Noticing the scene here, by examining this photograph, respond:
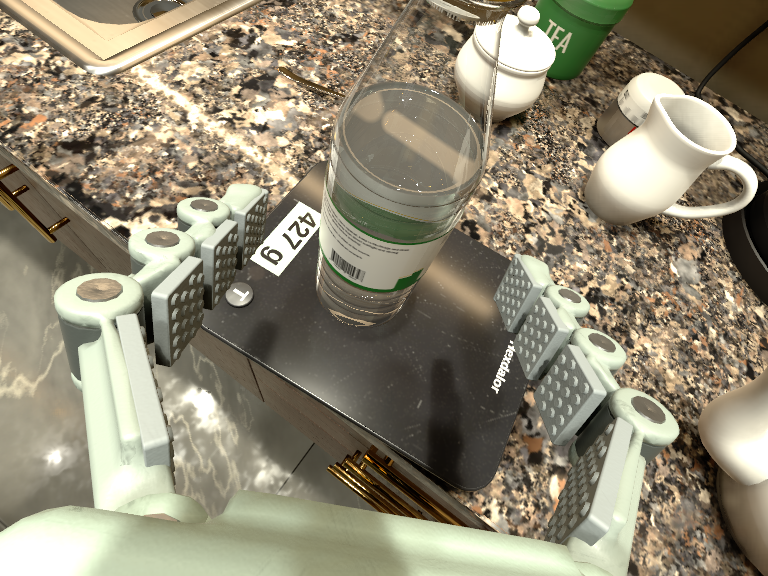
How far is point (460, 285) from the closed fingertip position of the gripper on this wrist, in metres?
0.156

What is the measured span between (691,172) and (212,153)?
15.00 inches

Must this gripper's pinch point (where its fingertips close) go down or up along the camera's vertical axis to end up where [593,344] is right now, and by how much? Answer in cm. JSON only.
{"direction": "down", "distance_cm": 2.7}

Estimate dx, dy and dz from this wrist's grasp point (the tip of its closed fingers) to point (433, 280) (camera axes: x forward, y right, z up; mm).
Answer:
(143, 35, -6)

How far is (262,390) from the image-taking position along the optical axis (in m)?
0.793

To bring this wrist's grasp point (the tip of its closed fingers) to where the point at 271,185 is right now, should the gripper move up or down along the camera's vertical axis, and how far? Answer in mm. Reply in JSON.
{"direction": "up", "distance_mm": 72}

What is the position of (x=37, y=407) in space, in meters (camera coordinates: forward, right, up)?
(0.991, -0.865, -0.298)

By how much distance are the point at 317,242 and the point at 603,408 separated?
0.729 feet

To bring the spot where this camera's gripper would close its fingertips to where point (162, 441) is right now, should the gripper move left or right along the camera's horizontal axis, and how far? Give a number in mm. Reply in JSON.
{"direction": "left", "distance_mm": 35}

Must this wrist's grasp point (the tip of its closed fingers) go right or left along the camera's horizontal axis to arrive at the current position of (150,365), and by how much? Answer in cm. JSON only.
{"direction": "left", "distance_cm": 4.3}

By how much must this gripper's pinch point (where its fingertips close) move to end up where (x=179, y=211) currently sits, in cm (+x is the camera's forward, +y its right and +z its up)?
(-3.3, -6.1, 1.1)

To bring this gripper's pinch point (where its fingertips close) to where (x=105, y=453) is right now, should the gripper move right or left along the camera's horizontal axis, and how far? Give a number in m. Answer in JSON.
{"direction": "left", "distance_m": 0.044}

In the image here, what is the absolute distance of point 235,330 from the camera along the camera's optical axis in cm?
24.7

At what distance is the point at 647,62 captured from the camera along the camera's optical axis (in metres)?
0.525

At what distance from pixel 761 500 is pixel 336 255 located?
0.945ft

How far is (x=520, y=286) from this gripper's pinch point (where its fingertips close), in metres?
0.049

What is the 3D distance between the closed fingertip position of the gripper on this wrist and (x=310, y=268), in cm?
13.7

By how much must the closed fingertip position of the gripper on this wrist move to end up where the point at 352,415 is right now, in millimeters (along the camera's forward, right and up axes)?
(90, -21, -88)

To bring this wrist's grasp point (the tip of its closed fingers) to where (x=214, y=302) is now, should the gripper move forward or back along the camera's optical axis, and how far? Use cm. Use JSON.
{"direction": "back", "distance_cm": 3.2}

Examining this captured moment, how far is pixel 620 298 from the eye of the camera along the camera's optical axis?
34.4 centimetres
